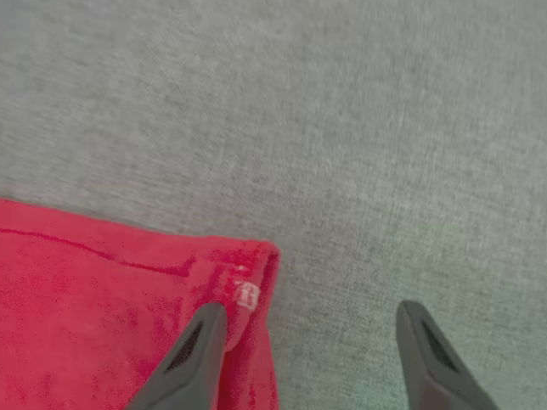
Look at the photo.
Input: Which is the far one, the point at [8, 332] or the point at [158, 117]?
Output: point at [158, 117]
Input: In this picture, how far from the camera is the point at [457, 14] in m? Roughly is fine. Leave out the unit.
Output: 0.16
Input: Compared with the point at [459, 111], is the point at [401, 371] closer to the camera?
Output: Yes.
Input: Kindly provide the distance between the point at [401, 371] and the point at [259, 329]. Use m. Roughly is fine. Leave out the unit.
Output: 0.05
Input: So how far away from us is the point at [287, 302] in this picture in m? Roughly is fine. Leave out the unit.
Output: 0.13
